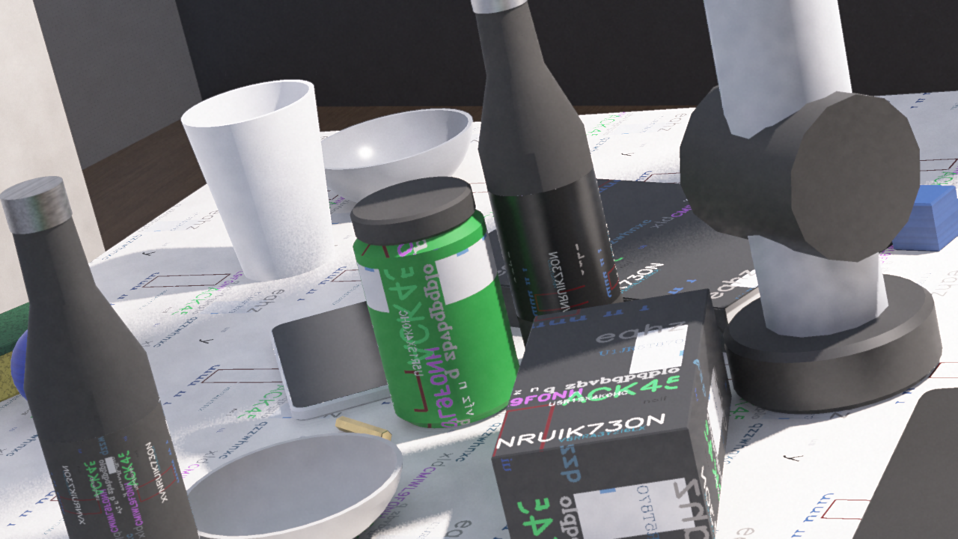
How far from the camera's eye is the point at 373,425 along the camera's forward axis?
4.779 ft

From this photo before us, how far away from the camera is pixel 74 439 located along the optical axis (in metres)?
1.23

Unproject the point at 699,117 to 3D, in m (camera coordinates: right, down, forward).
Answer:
(0.115, -0.079, 1.370)

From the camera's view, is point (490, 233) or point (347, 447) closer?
point (347, 447)

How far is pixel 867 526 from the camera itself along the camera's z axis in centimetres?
119.5

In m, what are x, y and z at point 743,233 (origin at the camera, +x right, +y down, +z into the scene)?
(0.137, -0.019, 1.369)

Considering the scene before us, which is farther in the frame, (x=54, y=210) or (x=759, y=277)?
(x=759, y=277)

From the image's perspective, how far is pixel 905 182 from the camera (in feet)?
4.40

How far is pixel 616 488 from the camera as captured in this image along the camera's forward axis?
1.23 metres

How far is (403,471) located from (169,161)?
4.10 m

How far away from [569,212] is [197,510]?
0.848 ft

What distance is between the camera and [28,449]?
1563 millimetres

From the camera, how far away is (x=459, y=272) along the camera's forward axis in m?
1.42

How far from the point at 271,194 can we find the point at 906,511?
0.64m

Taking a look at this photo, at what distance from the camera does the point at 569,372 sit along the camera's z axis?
51.62 inches

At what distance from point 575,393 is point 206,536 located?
0.20 m
